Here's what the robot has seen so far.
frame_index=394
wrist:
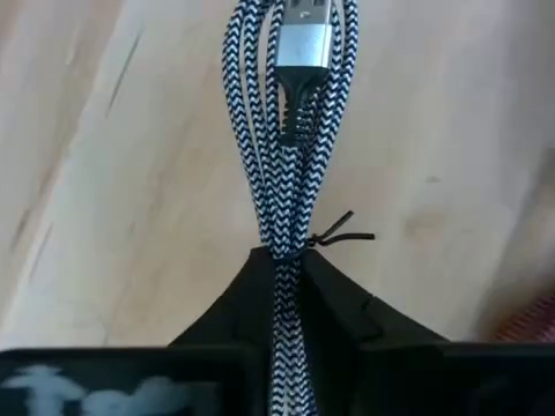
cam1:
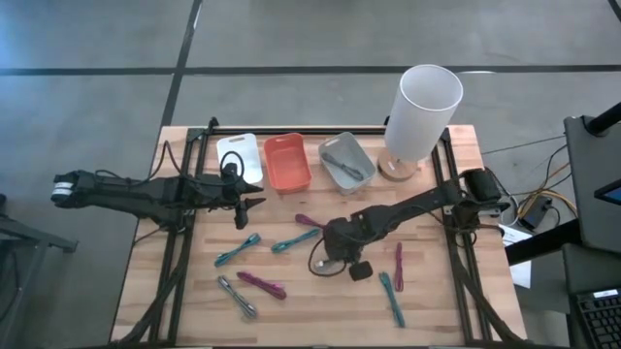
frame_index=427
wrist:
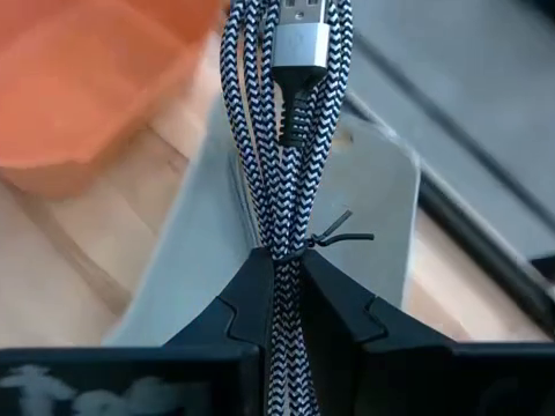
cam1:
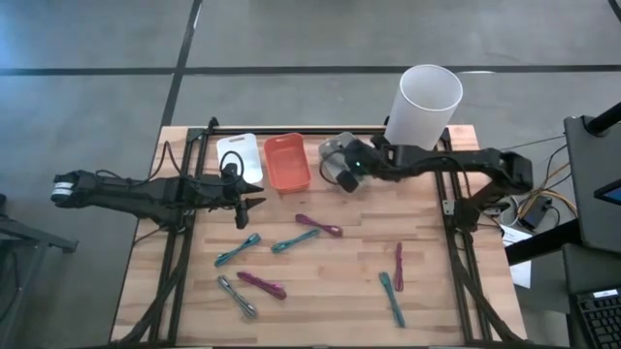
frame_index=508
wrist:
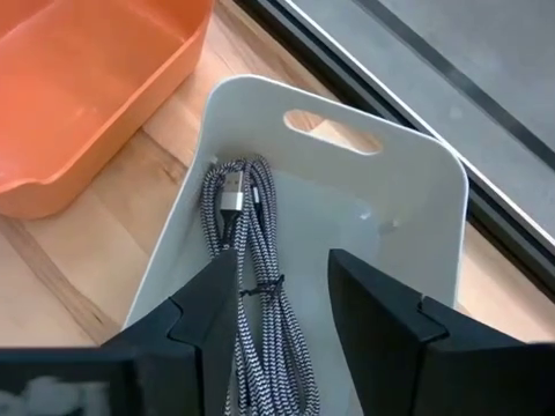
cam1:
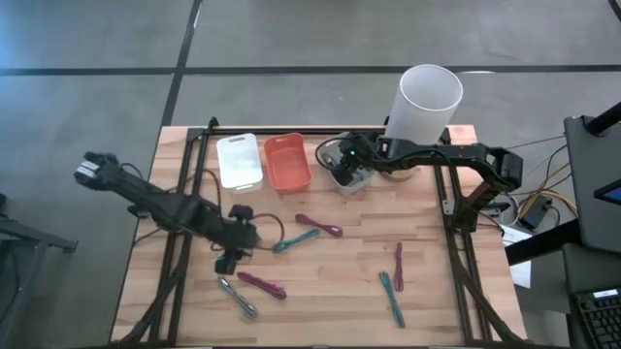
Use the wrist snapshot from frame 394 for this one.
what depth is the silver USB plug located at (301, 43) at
10.2 cm

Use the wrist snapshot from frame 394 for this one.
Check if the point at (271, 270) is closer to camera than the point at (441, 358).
nope

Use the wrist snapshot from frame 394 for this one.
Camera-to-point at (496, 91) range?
14.6 cm

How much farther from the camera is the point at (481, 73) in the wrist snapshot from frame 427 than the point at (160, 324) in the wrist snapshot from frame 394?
165.5 cm

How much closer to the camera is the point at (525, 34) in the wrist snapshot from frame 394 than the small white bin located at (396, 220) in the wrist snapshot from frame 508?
9.8 cm

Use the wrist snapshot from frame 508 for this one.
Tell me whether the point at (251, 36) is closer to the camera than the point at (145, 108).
nope

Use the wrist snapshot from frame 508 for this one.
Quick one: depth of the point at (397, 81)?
143.0 cm

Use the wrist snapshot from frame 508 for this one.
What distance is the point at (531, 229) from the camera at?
26.2 cm

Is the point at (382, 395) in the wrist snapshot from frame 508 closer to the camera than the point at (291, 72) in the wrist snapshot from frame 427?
yep

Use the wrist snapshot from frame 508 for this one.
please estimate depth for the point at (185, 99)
26.7 cm

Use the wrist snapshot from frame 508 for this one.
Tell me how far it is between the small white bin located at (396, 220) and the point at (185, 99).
16.7 cm

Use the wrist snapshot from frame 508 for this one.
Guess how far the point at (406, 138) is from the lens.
20.0 cm

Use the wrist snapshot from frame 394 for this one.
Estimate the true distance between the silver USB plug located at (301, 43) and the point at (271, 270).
6.2 cm

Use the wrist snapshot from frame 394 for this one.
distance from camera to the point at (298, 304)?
9.5 cm

